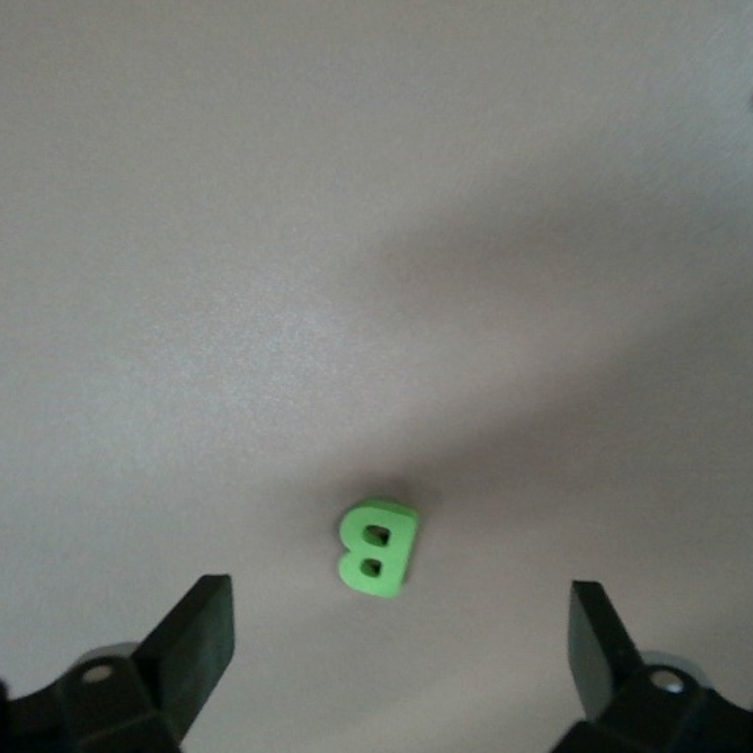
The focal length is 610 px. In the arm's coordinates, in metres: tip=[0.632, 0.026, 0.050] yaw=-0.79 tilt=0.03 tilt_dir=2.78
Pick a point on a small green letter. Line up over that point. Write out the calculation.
Small green letter: at (377, 526)
Where the gripper would land: (413, 553)
Error right in the picture ≈ -0.013 m
Error up in the picture ≈ 0.006 m
Picture right, in the arm's axes = (cos(yaw), sin(yaw)) = (cos(-0.79), sin(-0.79)) = (0.704, -0.710)
Picture up, in the arm's axes = (-sin(yaw), cos(yaw)) = (0.710, 0.704)
Move = error right * picture right + error up * picture up = -0.013 * (0.704, -0.710) + 0.006 * (0.710, 0.704) = (-0.005, 0.013) m
Target = tip + move = (0.632, 0.026) + (-0.005, 0.013) = (0.627, 0.039) m
Length of the move = sqrt((-0.005)^2 + 0.013^2) = 0.014 m
Lined up before the move (within 0.02 m)? 0.014 < 0.02, so yes
